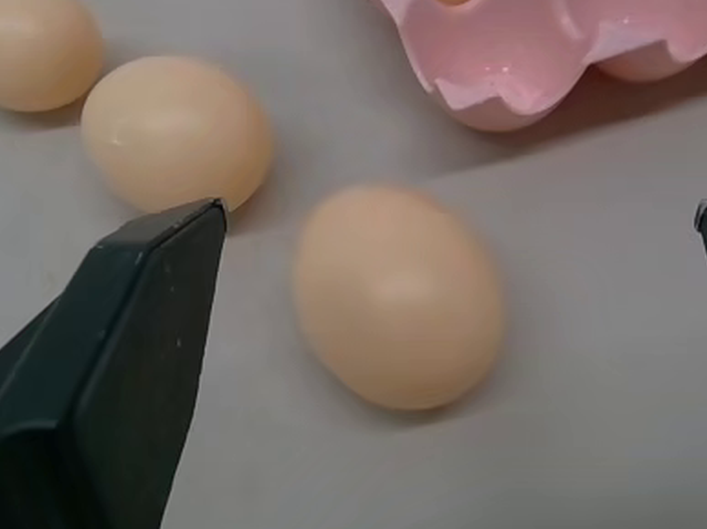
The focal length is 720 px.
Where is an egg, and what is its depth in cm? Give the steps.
Pixel: (397, 285)
Opposite edges: (398, 190), (398, 409)
Span in the image = 409 − 190 = 219 px
Real span ≈ 4.2 cm
Distance from the camera = focal length × real span ÷ span in the image = 720 × 4.2 ÷ 219 = 13.8 cm
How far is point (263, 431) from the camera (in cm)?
14.2
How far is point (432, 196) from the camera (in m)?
0.181
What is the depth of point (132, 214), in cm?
18.2
